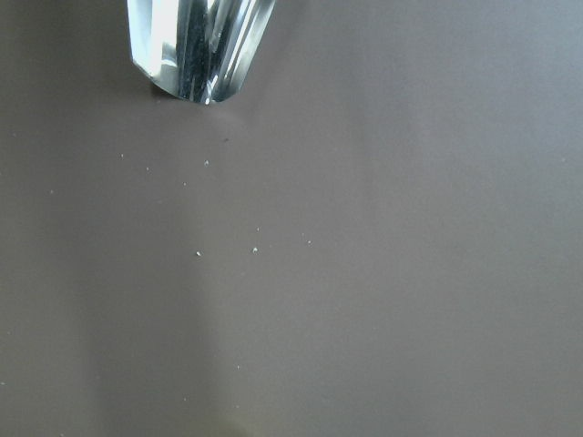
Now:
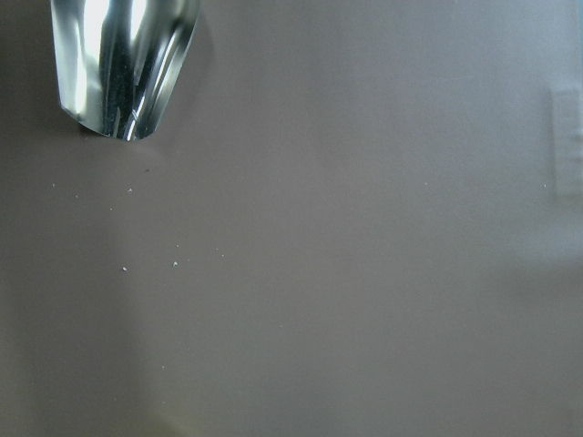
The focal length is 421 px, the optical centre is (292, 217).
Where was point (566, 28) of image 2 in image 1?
out of view
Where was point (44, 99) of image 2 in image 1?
[113, 56]
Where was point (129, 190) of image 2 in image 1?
[206, 163]
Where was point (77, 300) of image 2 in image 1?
[146, 287]
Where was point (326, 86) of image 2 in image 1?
[443, 37]
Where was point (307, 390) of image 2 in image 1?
[402, 404]
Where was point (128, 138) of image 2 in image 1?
[207, 102]
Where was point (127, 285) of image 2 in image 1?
[201, 272]
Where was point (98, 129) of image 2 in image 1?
[173, 91]
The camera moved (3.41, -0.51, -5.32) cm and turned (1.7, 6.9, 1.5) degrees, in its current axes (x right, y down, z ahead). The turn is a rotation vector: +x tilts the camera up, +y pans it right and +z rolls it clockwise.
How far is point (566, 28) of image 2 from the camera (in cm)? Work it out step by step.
Same point in image 1: out of view, so can't triangulate
Depth: about 36.6 cm
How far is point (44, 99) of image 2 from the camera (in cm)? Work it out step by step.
Same point in image 1: (113, 56)
Lens distortion: small
With the camera's turn undone = (113, 56) rotated by (-1.7, -6.9, -1.5) degrees = (48, 66)
Parallax in y = 66 - 99 = -33 px
Pixels from centre = 66 - 217 = -151 px
Depth = (focal length * move down - pixels from centre * move ahead) / parallax = (421 * (-0.51) - (-151) * (-5.32)) / (-33) = (-214.71 - 803.32) / (-33) = -1018.03 / (-33) = 30.8 cm
